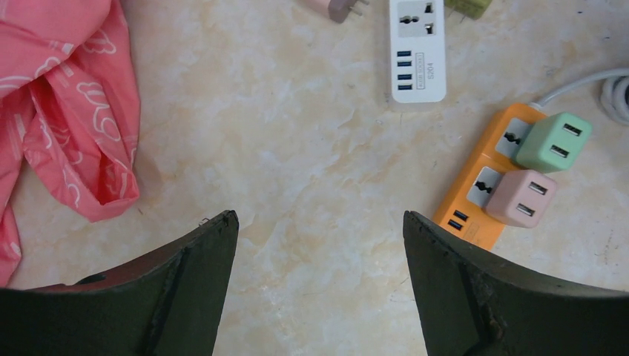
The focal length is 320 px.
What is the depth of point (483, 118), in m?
0.309
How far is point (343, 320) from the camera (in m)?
0.318
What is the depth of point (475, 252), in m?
0.095
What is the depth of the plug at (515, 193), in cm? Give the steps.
True size: about 3.8 cm
Edges: (498, 184), (544, 210)
Apparent size = sqrt((544 - 498)^2 + (210 - 184)^2) = 53 px
Distance = focal length * true size / apparent size = 320 * 3.8 / 53 = 22.9 cm
